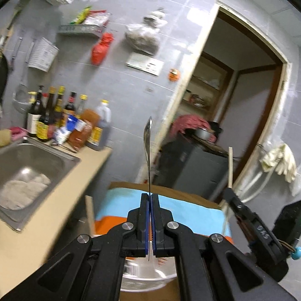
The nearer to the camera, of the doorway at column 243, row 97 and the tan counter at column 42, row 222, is the tan counter.
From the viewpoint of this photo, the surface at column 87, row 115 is 25.3 inches away.
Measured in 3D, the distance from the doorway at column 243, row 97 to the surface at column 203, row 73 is 29.7 inches.
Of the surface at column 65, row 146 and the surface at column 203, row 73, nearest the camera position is the surface at column 65, row 146.
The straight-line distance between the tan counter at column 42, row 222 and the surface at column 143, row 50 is 31.0 inches.
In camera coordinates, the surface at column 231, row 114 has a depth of 62.9 inches.
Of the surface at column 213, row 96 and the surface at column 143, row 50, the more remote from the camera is the surface at column 213, row 96.
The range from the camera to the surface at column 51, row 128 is 22.0 inches.
